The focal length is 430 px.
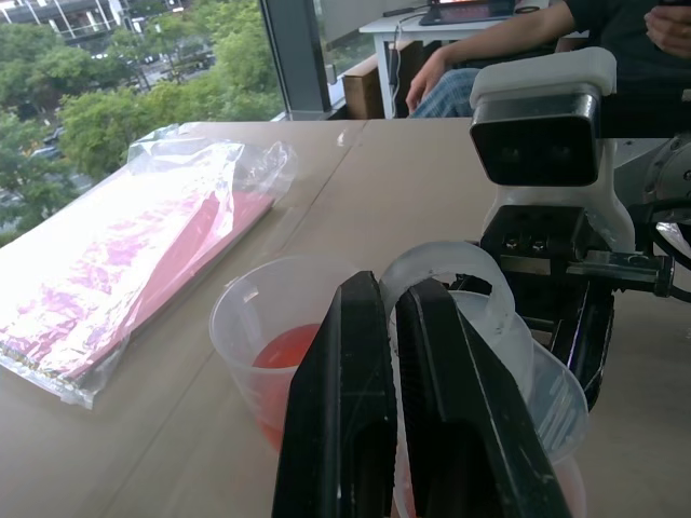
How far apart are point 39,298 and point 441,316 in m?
0.47

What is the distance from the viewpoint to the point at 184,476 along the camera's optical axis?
276mm

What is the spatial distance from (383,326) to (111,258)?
46.0cm

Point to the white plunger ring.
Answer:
(448,267)

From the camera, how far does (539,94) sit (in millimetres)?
150

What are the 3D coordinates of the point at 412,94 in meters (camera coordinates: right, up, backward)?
(0.140, 0.360, -0.929)

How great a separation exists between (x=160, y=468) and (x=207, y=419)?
0.04m

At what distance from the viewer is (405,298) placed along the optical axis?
0.270ft

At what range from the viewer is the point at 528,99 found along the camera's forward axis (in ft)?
0.50

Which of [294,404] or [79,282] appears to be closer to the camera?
[294,404]

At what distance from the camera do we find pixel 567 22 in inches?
36.48

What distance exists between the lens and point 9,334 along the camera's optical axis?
385 mm

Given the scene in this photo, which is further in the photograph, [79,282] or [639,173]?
[79,282]

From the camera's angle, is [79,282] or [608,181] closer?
[608,181]

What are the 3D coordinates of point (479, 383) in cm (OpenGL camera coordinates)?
(1.9, -1.8, -6.3)

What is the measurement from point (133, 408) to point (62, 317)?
0.13 m

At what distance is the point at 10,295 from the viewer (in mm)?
435

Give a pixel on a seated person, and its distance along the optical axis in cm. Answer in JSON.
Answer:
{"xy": [486, 49], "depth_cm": 94.4}

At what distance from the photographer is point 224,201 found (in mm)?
498
